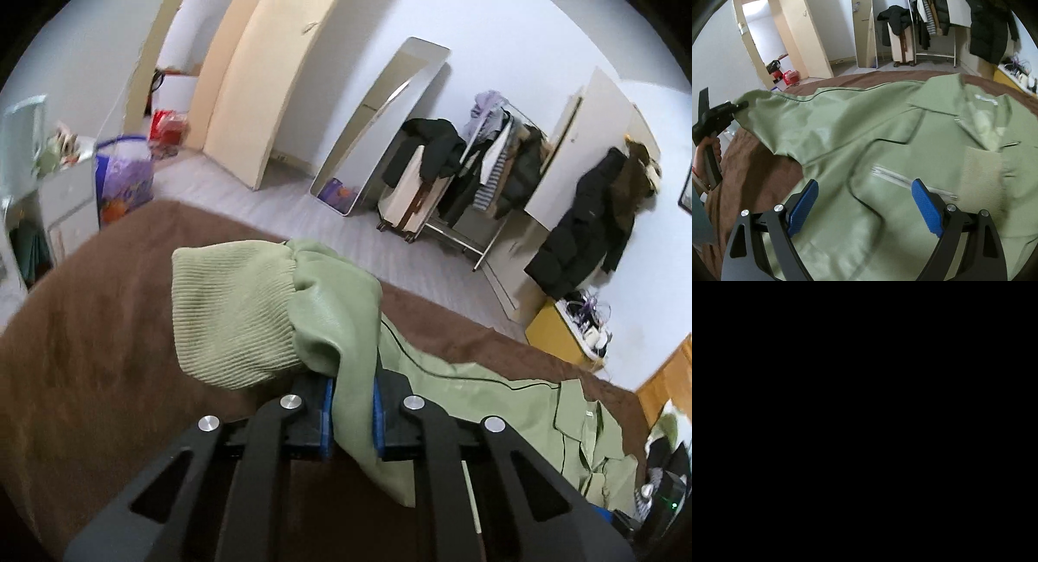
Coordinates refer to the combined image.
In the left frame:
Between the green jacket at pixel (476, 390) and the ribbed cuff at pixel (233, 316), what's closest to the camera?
Between the green jacket at pixel (476, 390) and the ribbed cuff at pixel (233, 316), the lens is nearest to the ribbed cuff.
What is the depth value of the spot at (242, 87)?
In camera coordinates, the spot at (242, 87) has a depth of 121.5cm.
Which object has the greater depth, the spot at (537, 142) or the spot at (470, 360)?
Depth comparison of the spot at (537, 142) and the spot at (470, 360): the farther is the spot at (537, 142).
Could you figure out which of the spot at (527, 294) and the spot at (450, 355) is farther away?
Comparing how far the spot at (527, 294) and the spot at (450, 355) are from the camera, the farther is the spot at (527, 294).
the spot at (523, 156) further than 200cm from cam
No
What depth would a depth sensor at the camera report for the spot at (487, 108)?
From the viewpoint of this photo, the spot at (487, 108) is 124.2cm away.
